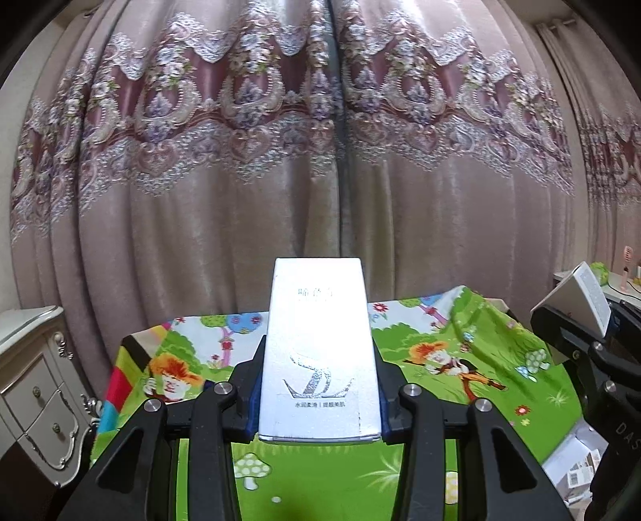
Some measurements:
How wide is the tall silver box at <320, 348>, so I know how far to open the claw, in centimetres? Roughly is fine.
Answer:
4 centimetres.
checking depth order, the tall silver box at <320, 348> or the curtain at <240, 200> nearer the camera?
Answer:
The tall silver box.
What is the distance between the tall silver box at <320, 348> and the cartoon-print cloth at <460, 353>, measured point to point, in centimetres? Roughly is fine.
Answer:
57 centimetres.
